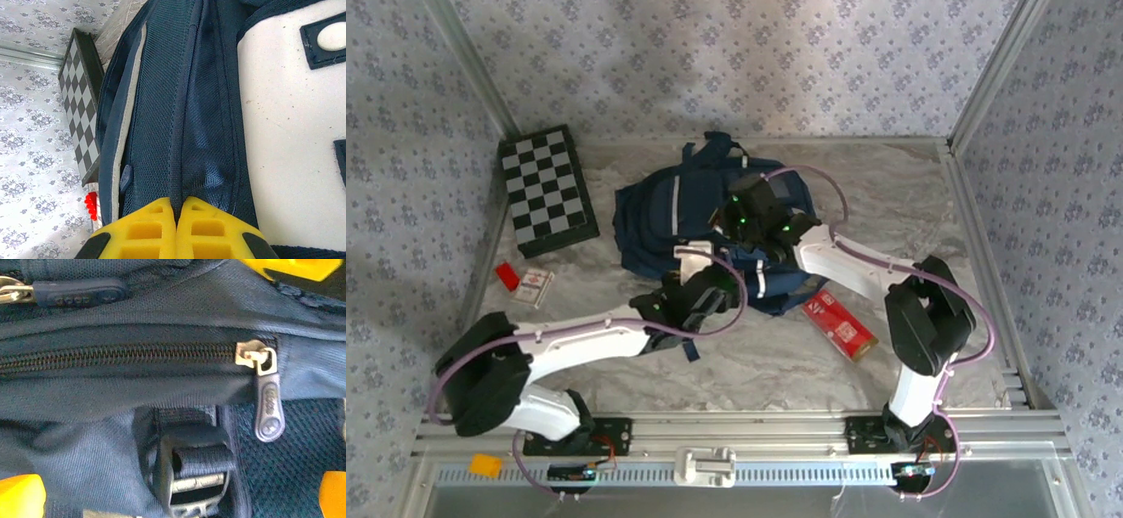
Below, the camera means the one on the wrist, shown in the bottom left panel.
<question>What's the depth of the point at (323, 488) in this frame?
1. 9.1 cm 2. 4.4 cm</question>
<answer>1. 9.1 cm</answer>
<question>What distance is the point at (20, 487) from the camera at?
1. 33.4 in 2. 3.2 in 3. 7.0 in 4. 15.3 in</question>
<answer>2. 3.2 in</answer>
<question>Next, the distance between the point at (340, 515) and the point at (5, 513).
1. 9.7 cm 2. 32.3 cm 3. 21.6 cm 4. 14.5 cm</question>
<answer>1. 9.7 cm</answer>
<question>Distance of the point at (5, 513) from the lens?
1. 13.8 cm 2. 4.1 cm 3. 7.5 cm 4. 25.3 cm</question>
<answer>3. 7.5 cm</answer>
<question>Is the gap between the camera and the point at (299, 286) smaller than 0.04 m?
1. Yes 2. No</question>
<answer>2. No</answer>
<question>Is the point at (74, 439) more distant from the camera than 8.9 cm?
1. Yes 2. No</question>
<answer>1. Yes</answer>
